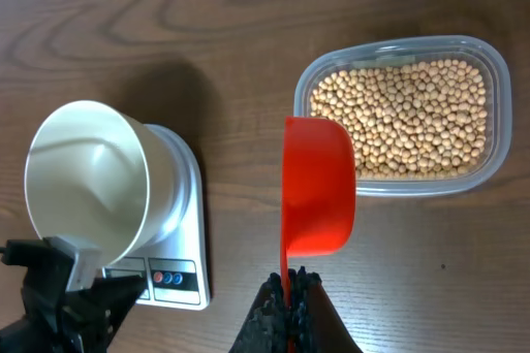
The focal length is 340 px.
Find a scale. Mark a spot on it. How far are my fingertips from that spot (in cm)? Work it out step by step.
Where the fingertips would meet: pixel (280, 307), depth ≈ 9.5 cm
Scale: pixel (167, 261), depth ≈ 39.7 cm
Ahead = object depth - fingertip depth = 39.7 - 9.5 = 30.2 cm
Right of the fingertips ≈ -13.4 cm
Down from the fingertips ≈ 5.7 cm
Distance = √(ahead² + right² + down²) = √(30.2² + (-13.4)² + 5.7²) = 33.5 cm
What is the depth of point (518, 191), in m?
0.294
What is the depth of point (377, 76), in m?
0.282
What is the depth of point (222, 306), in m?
0.397
